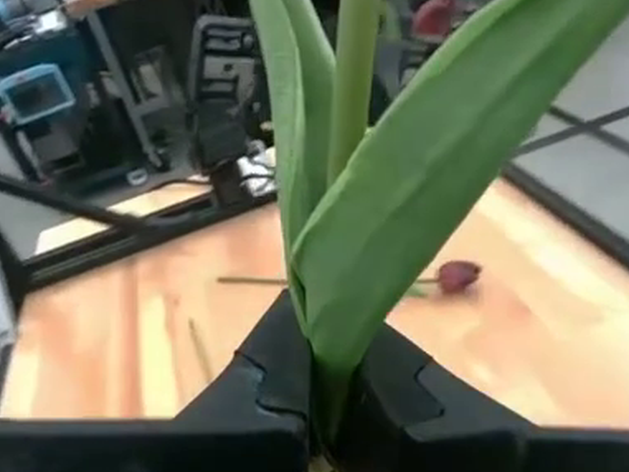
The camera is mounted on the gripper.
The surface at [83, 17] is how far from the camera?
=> About 2503 mm.
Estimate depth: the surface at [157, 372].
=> 619 mm from the camera.
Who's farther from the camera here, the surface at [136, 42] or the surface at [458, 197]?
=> Looks like the surface at [136, 42].
